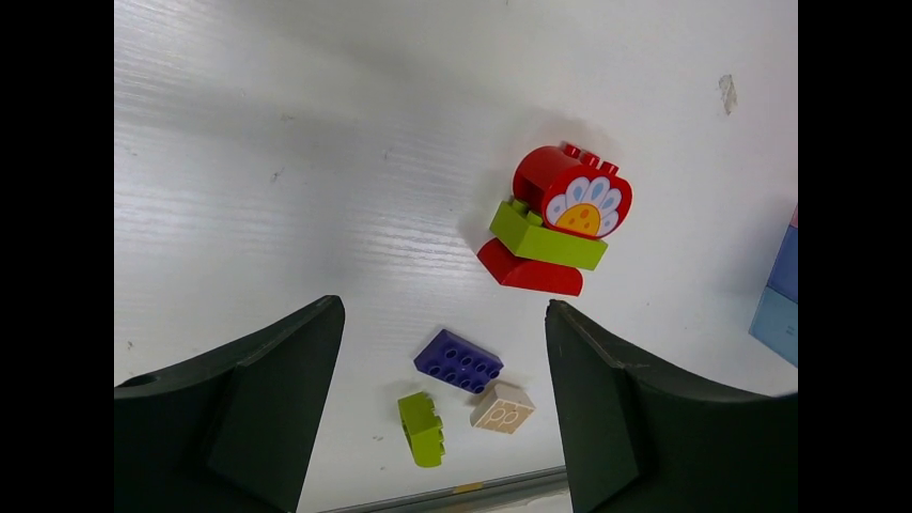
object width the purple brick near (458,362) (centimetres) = 3
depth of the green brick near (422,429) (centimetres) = 28
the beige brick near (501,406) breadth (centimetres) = 4
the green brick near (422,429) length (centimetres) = 6
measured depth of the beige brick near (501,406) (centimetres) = 32
